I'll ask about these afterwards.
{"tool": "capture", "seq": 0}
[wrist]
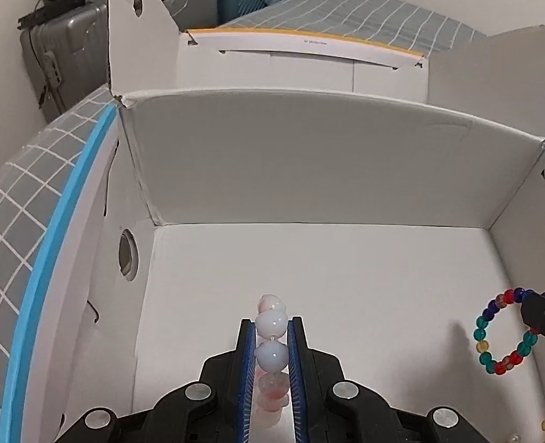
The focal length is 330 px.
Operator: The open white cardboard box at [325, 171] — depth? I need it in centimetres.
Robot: 22.4 cm
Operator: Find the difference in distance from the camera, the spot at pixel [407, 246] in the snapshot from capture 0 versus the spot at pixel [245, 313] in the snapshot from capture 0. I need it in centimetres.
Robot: 4.6 cm
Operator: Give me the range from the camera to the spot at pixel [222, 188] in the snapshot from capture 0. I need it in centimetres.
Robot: 23.0 cm
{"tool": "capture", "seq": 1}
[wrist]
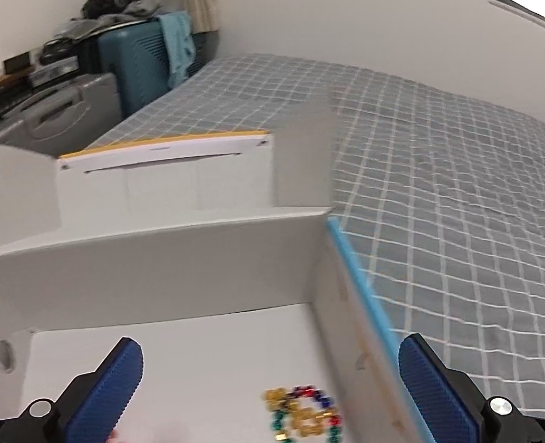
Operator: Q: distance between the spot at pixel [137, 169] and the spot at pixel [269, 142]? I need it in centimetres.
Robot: 19.8 cm
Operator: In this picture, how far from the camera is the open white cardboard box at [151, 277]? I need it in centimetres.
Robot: 26.5 cm
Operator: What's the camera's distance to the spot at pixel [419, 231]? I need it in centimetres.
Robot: 44.2 cm
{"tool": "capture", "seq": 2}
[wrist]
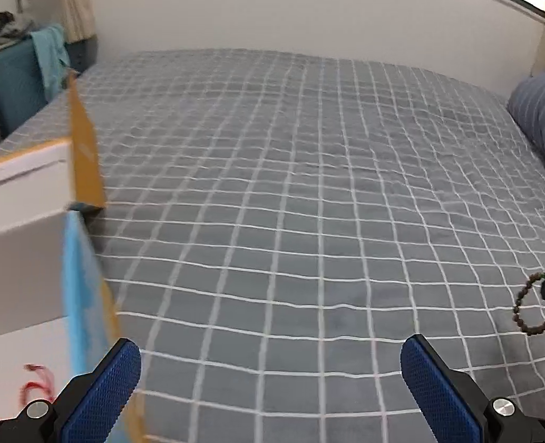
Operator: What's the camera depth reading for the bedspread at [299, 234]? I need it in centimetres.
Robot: 38.0 cm
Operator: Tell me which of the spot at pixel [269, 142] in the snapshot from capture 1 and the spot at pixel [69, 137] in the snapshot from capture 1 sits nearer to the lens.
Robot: the spot at pixel [269, 142] in the snapshot from capture 1
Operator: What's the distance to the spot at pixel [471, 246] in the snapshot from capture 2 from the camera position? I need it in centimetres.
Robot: 38.5 cm
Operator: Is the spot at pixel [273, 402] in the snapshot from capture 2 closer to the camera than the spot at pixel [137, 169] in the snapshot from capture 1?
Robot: yep
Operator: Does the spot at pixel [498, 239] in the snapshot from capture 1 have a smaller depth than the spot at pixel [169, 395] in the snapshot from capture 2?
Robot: nope
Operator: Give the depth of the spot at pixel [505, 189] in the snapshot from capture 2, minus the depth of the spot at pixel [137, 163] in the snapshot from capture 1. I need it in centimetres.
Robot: 8.6 cm
